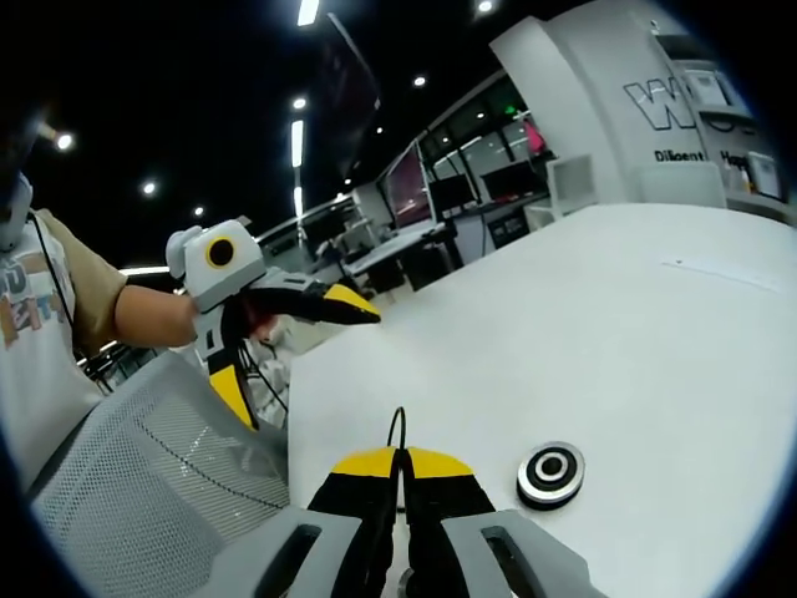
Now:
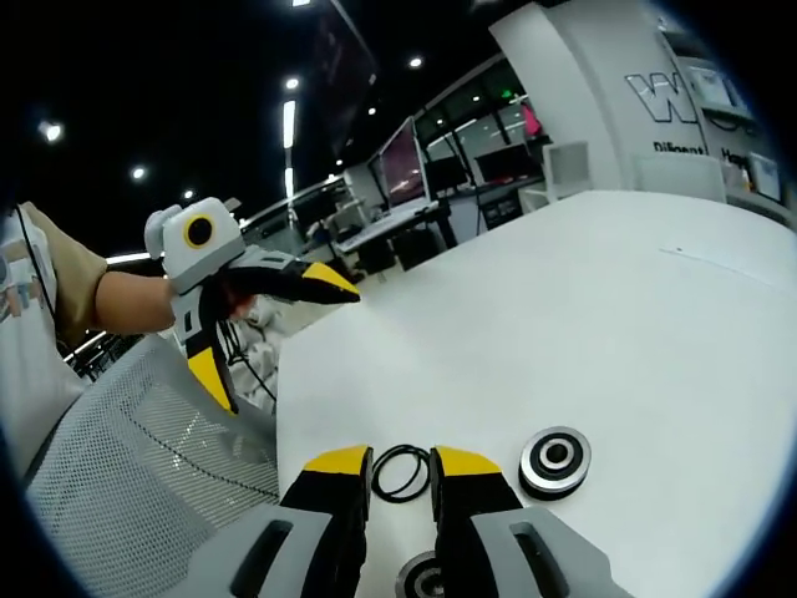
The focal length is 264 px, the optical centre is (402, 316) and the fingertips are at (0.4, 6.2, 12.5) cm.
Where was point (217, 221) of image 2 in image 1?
[238, 243]
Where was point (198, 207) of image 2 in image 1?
[219, 229]
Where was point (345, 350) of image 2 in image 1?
[356, 368]
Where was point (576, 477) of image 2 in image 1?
[570, 488]
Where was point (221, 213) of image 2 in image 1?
[242, 236]
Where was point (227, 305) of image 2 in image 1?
[248, 324]
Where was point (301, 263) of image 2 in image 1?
[322, 285]
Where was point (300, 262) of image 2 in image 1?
[321, 283]
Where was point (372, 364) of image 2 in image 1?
[382, 382]
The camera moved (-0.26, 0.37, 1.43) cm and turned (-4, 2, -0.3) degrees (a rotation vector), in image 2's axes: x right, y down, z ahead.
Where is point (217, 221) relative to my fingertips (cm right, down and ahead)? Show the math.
Match in image 1: (238, 243)
Lens distortion: too large to triangulate
Depth ≈ 17.6 cm
Right of the camera ≈ -16.0 cm
Down from the camera ≈ -8.3 cm
From the fingertips = (right, down, depth) - fingertips = (-16.0, -8.3, 17.6) - (0.4, 6.2, 12.5) = (-16.4, -14.5, 5.1) cm
Between the fingers? no
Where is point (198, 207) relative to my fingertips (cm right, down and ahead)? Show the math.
Match in image 1: (219, 229)
Lens distortion: too large to triangulate
Depth ≈ 16.0 cm
Right of the camera ≈ -17.3 cm
Down from the camera ≈ -9.3 cm
From the fingertips = (right, down, depth) - fingertips = (-17.3, -9.3, 16.0) - (0.4, 6.2, 12.5) = (-17.7, -15.5, 3.5) cm
Between the fingers? no
